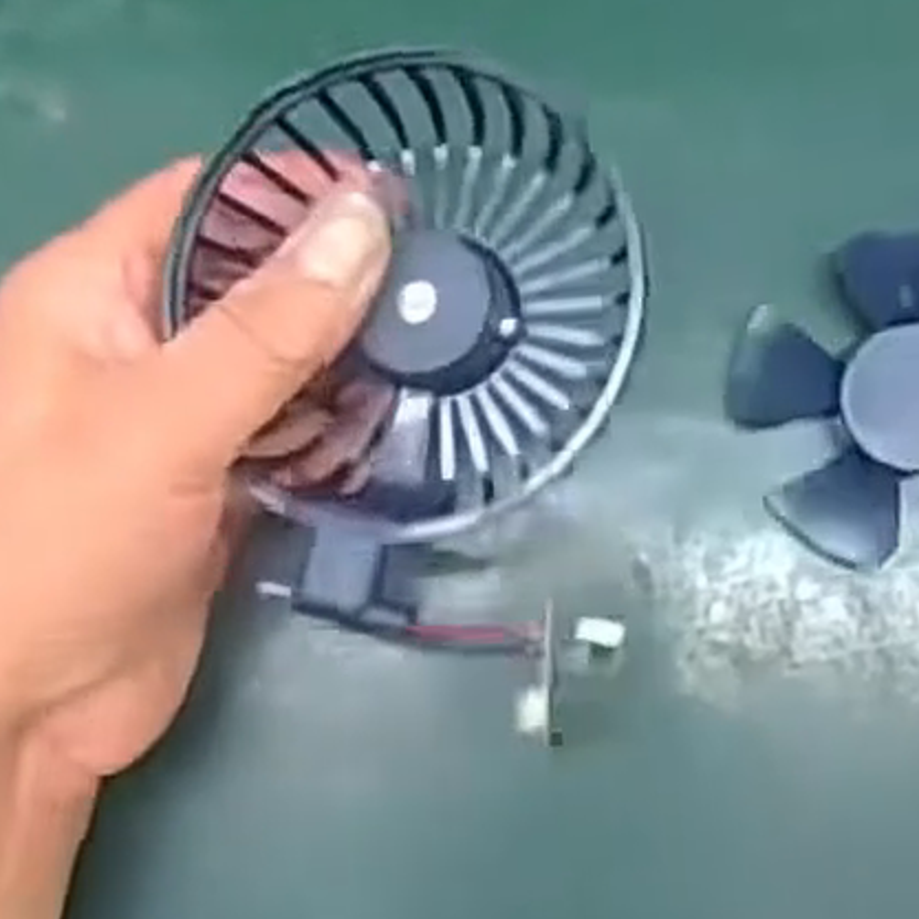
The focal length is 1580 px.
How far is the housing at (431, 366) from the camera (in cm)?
30.6
